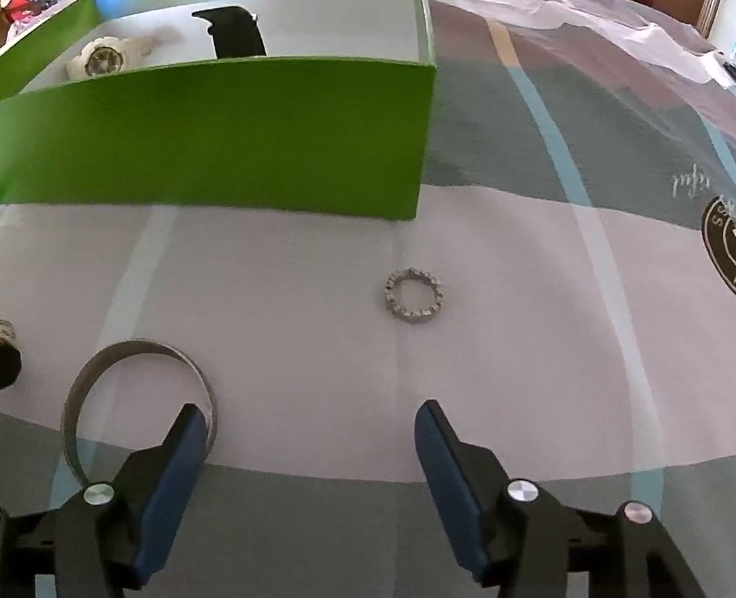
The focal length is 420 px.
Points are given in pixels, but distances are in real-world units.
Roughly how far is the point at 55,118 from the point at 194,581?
188 mm

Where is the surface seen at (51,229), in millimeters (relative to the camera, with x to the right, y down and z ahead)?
(-163, -38, 172)

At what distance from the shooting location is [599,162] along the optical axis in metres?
0.218

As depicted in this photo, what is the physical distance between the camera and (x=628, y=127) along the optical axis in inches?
9.50

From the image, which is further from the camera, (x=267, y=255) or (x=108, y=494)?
(x=267, y=255)

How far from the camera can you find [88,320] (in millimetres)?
146

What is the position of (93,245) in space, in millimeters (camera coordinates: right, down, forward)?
(-129, -26, 167)

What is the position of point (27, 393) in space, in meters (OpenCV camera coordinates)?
(-0.135, 0.039, 0.125)

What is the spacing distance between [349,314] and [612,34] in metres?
0.512

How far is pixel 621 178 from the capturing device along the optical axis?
0.212 m

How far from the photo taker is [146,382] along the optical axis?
0.134m

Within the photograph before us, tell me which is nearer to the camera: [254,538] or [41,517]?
[41,517]

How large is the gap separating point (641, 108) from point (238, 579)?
1.263 ft

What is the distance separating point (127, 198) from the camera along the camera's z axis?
0.176 metres

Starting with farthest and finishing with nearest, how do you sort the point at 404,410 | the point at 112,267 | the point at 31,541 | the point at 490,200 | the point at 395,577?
the point at 490,200 > the point at 112,267 > the point at 404,410 > the point at 395,577 > the point at 31,541

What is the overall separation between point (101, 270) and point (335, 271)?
0.105 meters

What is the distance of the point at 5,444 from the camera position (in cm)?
11.2

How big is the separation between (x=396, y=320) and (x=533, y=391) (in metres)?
0.057

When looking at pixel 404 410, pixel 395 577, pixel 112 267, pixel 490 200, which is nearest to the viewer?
pixel 395 577

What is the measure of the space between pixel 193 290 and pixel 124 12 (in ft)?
0.965

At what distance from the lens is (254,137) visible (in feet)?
0.474

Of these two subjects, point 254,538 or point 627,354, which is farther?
point 627,354

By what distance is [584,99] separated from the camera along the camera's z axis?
0.839 feet
